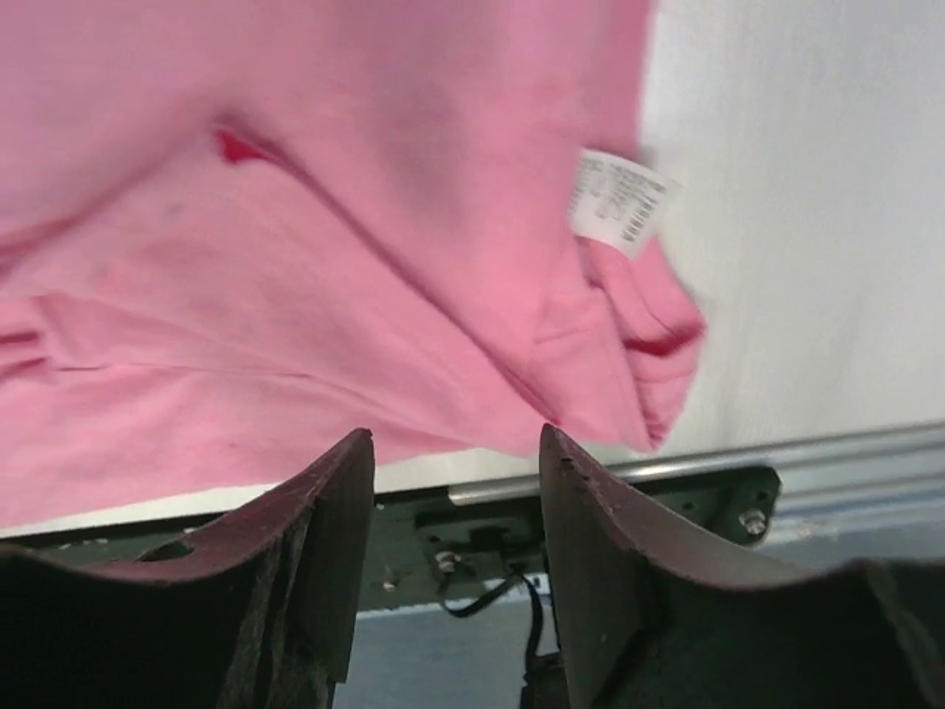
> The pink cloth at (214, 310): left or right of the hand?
left
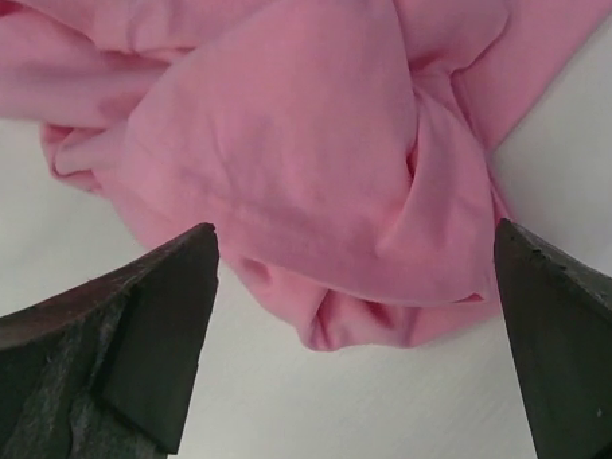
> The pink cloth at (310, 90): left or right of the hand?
left
